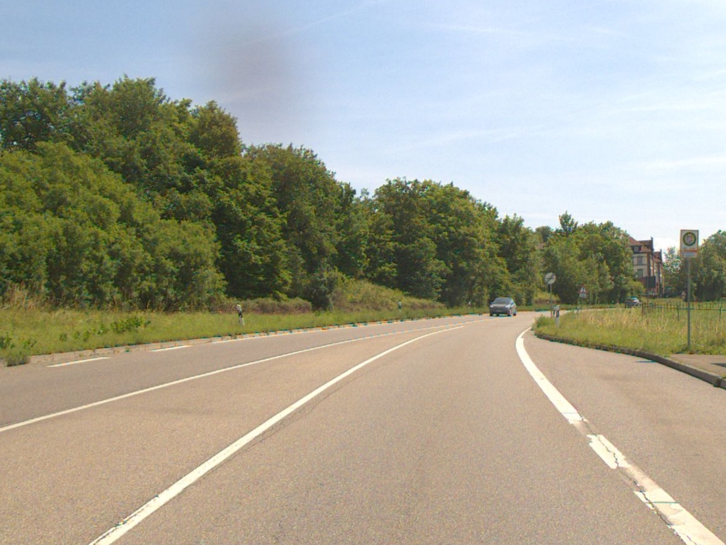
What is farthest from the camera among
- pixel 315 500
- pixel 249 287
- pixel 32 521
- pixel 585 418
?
pixel 249 287

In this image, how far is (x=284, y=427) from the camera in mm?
12490

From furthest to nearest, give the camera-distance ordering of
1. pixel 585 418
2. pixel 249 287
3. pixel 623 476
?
1. pixel 249 287
2. pixel 585 418
3. pixel 623 476

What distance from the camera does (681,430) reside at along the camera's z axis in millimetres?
12015

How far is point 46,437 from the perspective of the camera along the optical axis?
11664mm

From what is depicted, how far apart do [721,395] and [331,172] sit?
56.3 meters

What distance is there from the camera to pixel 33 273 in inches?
1488

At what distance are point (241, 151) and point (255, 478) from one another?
5526 cm

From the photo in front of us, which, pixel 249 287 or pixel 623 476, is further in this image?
pixel 249 287

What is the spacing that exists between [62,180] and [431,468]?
122ft

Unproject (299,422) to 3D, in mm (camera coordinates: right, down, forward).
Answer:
(-781, 1770, 12944)

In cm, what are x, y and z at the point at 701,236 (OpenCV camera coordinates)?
(864, -88, 2601)

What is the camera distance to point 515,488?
330 inches

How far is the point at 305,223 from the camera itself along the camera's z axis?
67949mm

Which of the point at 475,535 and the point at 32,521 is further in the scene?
the point at 32,521

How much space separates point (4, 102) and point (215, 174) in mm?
12300

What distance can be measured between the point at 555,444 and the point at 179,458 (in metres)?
3.91

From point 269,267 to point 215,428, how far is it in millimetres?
53632

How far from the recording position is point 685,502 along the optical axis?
25.5 ft

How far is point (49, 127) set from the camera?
177 feet

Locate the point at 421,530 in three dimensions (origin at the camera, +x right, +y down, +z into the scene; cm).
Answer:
(40, 167, 702)

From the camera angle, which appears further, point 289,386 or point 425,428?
point 289,386

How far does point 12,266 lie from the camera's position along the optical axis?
37.3m
